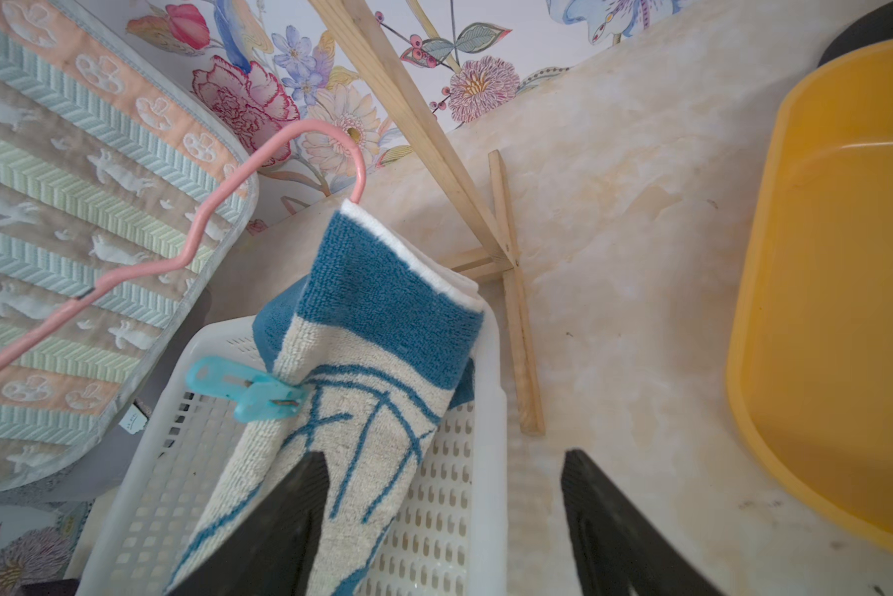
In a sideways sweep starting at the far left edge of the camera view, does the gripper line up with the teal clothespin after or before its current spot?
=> Before.
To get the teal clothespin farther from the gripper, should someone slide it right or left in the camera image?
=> Left.
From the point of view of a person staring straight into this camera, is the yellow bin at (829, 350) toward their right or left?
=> Left.
